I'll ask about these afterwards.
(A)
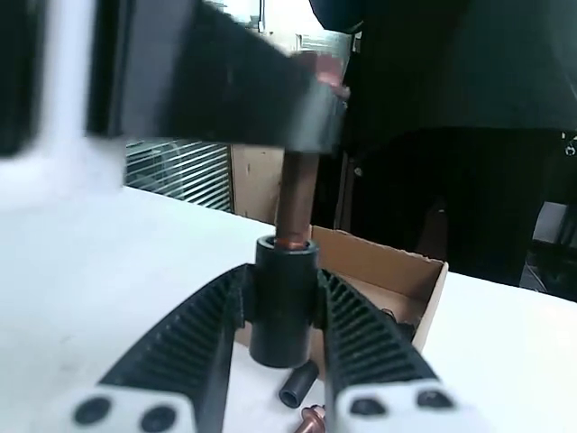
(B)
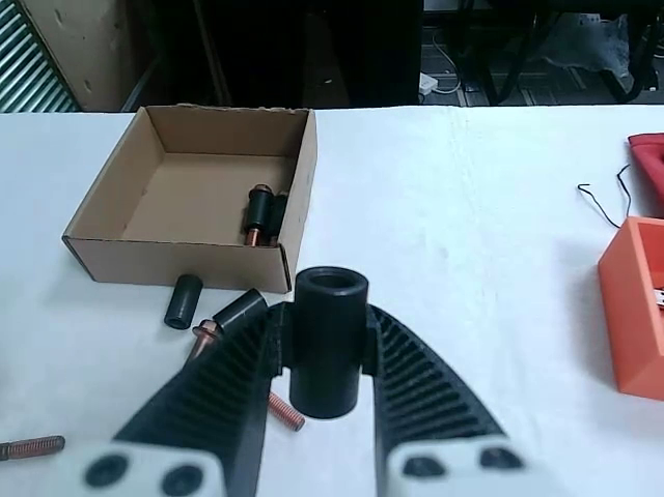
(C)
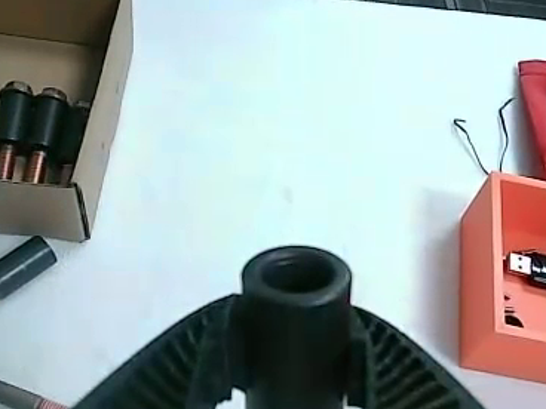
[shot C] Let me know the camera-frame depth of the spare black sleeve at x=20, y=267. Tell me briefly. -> Close to 34.6 cm.
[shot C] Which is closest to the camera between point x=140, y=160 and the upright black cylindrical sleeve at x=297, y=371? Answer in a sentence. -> The closer one is the upright black cylindrical sleeve at x=297, y=371.
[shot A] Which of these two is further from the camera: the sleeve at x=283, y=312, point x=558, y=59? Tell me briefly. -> Point x=558, y=59, I'd say.
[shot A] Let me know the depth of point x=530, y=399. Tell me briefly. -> Maybe 31.6 cm.
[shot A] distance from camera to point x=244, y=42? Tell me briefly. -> 7.0 cm from the camera.
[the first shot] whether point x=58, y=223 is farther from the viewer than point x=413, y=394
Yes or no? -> Yes.
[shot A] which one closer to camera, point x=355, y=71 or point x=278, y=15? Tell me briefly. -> Point x=355, y=71 is closest.
